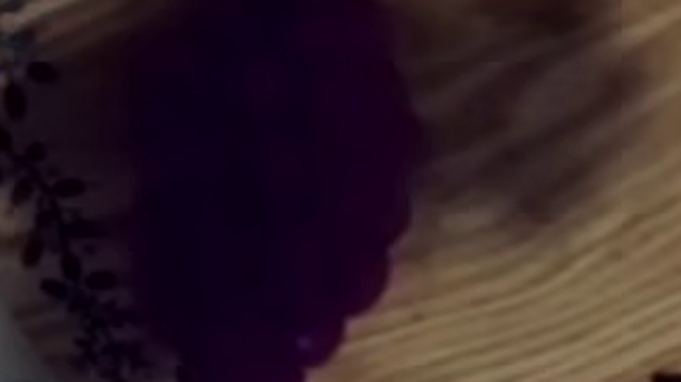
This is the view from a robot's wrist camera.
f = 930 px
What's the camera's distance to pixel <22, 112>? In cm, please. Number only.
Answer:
21.3
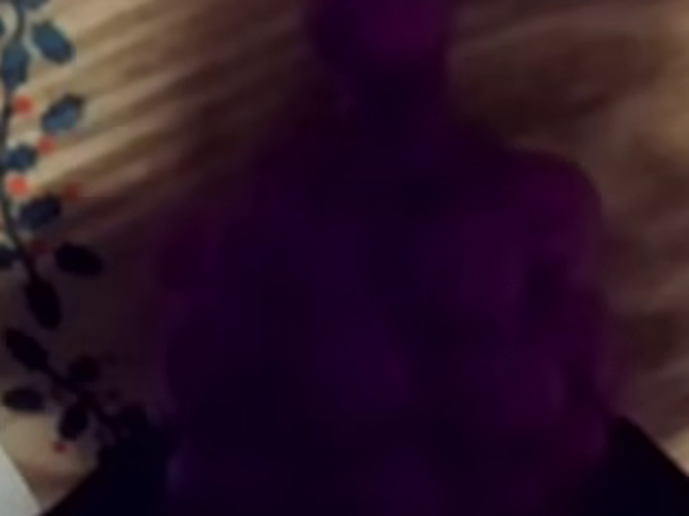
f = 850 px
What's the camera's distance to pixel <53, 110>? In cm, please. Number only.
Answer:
12.0
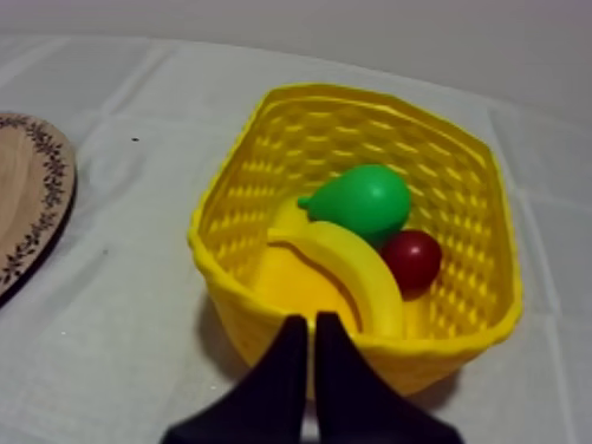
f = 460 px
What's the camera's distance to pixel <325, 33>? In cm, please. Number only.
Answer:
57.9
